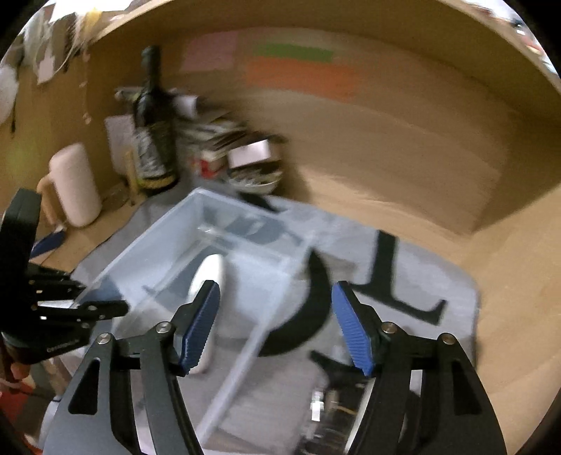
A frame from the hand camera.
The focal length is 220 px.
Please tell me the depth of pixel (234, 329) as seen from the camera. 214 mm
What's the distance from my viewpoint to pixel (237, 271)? 272 mm
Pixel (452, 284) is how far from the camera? 260 mm
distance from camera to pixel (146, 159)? 293 mm
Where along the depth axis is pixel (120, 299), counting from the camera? 181 mm
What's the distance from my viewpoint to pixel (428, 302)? 253 mm
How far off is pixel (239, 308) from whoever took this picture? 234 mm
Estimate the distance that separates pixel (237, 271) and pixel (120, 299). 151 mm
